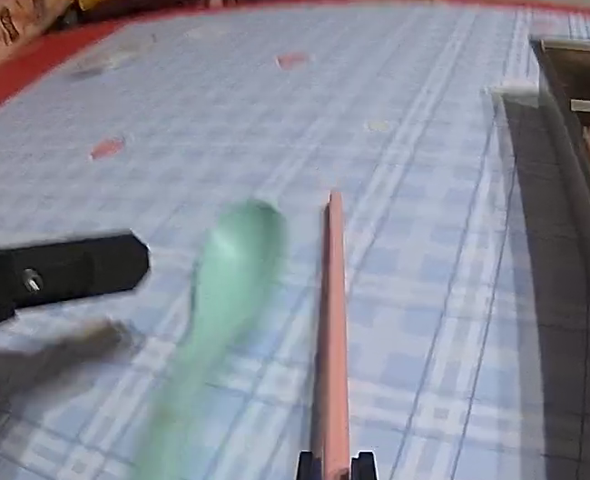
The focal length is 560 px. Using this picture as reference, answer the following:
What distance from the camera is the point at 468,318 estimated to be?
7.28 inches

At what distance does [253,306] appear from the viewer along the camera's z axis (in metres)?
0.206

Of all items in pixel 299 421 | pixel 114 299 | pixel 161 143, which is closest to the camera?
pixel 299 421

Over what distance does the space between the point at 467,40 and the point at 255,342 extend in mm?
341

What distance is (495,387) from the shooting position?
160mm

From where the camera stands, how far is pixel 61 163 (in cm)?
35.8

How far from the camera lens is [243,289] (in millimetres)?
211

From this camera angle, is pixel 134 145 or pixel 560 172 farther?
pixel 134 145

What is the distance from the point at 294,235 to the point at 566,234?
115 mm

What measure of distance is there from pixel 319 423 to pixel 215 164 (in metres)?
0.183

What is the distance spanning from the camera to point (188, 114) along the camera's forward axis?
14.76 inches

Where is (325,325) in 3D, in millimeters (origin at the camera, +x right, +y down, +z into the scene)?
(10, 28, 181)

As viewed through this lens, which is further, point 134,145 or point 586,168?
point 134,145

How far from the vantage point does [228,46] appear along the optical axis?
1.623 feet

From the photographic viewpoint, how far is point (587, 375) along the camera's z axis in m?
0.156

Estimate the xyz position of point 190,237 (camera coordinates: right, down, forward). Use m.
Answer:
(-0.048, -0.002, 0.253)

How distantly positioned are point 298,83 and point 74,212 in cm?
18.1

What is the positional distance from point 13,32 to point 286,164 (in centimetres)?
69.4

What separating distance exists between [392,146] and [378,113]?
4.6 centimetres

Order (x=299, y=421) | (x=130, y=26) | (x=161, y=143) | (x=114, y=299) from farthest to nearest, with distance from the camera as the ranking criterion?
(x=130, y=26) > (x=161, y=143) > (x=114, y=299) > (x=299, y=421)

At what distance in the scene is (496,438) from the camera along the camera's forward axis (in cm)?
14.5

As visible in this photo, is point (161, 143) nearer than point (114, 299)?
No

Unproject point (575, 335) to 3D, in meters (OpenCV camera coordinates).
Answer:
(0.094, 0.030, 0.170)
